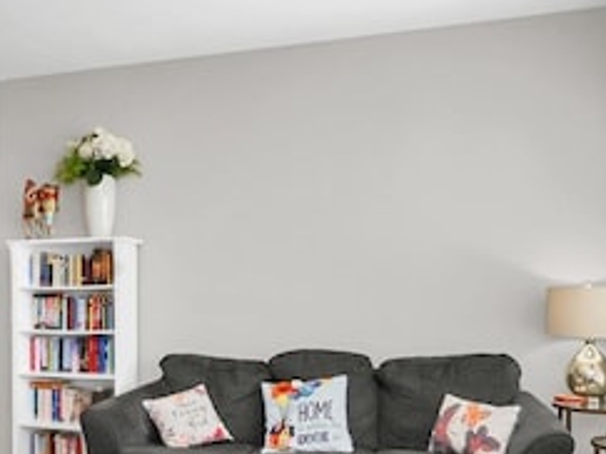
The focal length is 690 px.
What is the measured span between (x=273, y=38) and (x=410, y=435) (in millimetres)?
2394

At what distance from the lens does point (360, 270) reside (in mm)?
4215

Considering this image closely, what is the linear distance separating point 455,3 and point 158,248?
84.6 inches

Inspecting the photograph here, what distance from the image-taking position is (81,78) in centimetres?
462

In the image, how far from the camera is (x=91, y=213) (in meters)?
4.27

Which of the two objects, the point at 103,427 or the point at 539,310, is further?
the point at 539,310

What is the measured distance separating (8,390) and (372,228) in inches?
104

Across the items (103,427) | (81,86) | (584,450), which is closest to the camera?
(103,427)

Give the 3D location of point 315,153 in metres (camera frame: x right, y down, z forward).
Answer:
(0.04, -0.42, 4.35)

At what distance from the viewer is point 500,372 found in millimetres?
3732

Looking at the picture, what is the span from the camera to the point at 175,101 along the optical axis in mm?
4522

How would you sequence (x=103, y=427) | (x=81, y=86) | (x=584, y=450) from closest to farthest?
(x=103, y=427) < (x=584, y=450) < (x=81, y=86)

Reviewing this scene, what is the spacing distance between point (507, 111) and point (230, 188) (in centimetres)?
160

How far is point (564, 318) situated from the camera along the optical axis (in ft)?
11.6

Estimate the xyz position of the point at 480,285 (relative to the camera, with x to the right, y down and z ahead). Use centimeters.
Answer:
(95, 36, 412)

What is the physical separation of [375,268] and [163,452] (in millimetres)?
1670

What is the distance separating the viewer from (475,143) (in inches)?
167

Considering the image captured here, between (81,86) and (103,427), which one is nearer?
(103,427)

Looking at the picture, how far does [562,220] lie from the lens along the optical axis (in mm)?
4112

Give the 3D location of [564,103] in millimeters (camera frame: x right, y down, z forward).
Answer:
(1345, -619, 4187)

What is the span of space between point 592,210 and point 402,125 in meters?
1.10

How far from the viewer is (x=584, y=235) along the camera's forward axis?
4089mm

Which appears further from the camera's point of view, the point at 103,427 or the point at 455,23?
the point at 455,23
